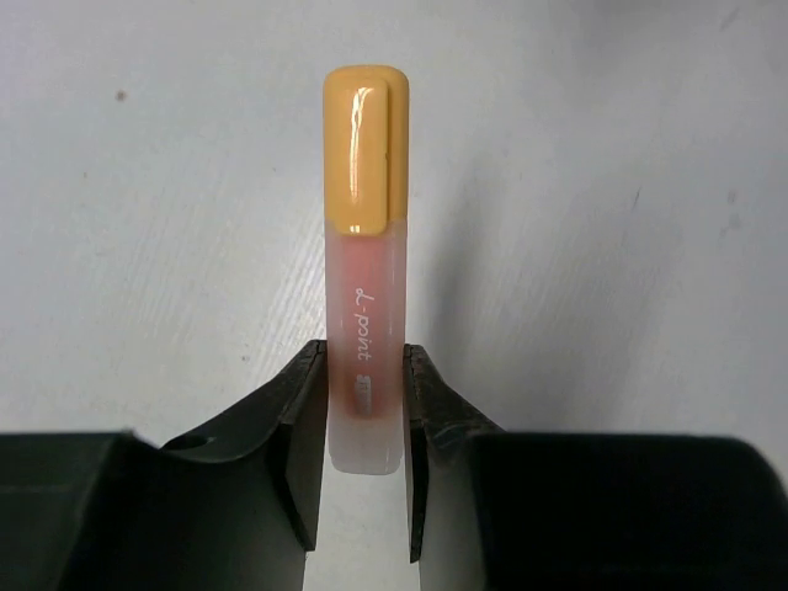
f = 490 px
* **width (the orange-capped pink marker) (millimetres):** 22
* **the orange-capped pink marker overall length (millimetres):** 116
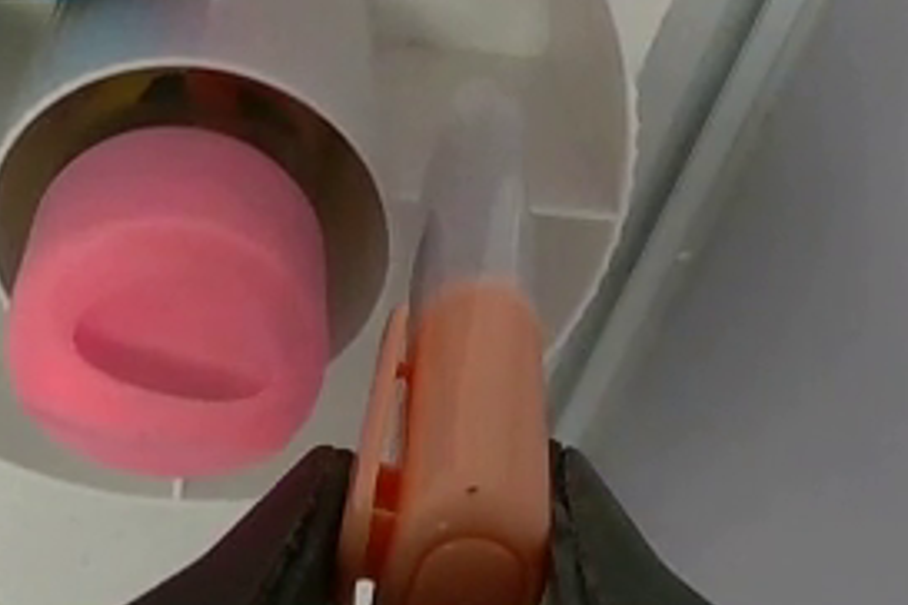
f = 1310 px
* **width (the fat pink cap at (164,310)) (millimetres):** 39
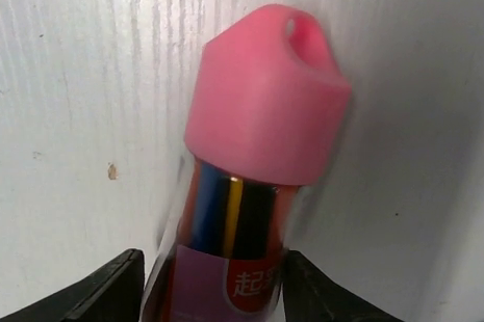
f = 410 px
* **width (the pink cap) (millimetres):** 41
